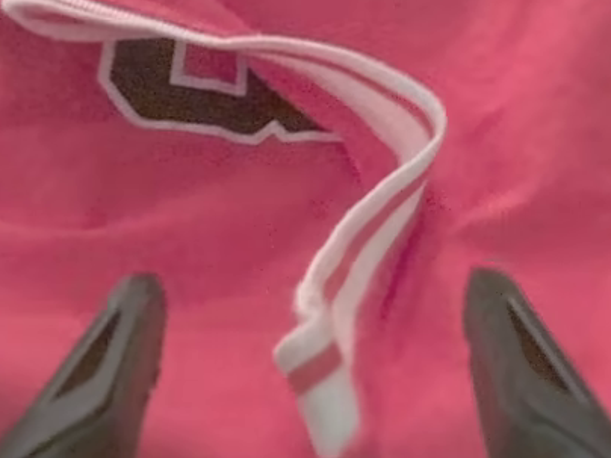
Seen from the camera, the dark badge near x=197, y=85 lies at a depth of 17 cm.
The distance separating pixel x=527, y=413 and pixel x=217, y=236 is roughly 10 cm.
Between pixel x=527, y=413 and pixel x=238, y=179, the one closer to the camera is pixel x=527, y=413.
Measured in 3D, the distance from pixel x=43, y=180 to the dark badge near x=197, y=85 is 4 cm.
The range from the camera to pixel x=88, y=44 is 17 cm.
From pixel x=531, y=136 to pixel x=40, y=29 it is 10 cm.
